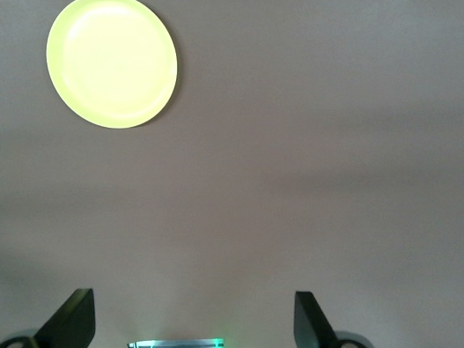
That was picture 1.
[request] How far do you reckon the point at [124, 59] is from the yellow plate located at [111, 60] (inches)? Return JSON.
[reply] {"result_in": 0.8}
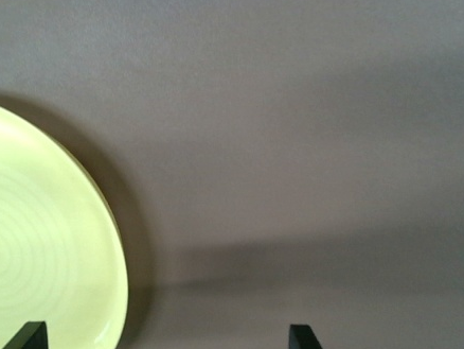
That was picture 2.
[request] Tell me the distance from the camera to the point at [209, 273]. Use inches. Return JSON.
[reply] {"result_in": 8.3}
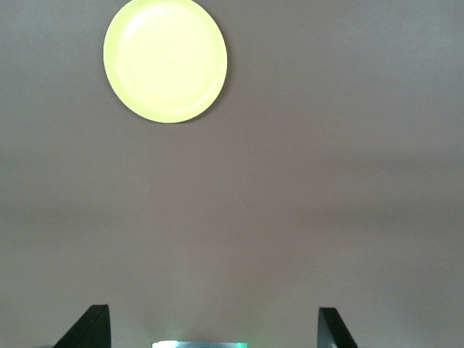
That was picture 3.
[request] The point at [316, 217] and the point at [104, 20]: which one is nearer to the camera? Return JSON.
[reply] {"result": "point at [104, 20]"}
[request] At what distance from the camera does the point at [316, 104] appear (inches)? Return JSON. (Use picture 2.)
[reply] {"result_in": 7.3}
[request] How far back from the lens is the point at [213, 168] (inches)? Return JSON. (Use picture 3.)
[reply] {"result_in": 23.8}
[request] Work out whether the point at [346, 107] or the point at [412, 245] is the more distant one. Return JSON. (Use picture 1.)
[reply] {"result": "point at [412, 245]"}
